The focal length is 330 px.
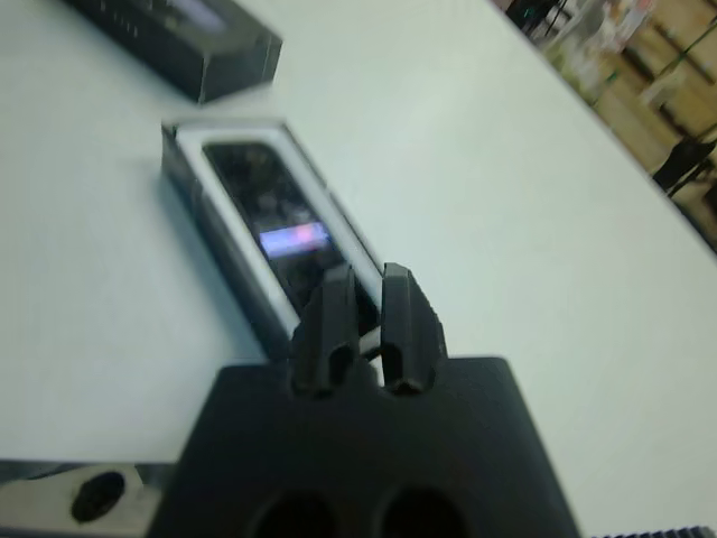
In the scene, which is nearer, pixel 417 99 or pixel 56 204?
pixel 56 204

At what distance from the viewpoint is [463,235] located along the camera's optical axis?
19.8cm

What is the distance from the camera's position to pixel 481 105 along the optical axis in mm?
320

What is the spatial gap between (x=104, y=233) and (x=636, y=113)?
284.8 centimetres

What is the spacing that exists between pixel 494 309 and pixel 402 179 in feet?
0.300

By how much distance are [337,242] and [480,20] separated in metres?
0.571

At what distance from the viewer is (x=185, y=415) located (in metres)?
0.093

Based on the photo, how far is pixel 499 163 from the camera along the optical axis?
0.896 ft

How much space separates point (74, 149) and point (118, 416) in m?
0.095

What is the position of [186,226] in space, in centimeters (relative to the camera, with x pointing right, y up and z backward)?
(-6.7, 2.2, -12.1)

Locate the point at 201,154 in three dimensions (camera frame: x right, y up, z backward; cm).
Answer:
(-5.8, 4.5, -11.3)

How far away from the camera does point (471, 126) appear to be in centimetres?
28.4

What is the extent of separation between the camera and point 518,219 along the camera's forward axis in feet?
0.793

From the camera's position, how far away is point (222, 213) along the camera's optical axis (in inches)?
4.18

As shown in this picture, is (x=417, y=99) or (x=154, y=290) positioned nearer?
(x=154, y=290)

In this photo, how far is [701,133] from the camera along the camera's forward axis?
202.5cm

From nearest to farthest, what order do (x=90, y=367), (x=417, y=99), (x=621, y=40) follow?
(x=90, y=367), (x=417, y=99), (x=621, y=40)

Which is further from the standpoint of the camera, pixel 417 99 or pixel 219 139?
pixel 417 99

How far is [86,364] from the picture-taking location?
88mm

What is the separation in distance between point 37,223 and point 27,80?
6.9cm

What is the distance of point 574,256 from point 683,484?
0.156 metres

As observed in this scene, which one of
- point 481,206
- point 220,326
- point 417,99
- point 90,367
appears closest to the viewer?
point 90,367

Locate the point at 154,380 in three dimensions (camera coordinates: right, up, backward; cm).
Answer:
(-6.1, -2.6, -9.4)
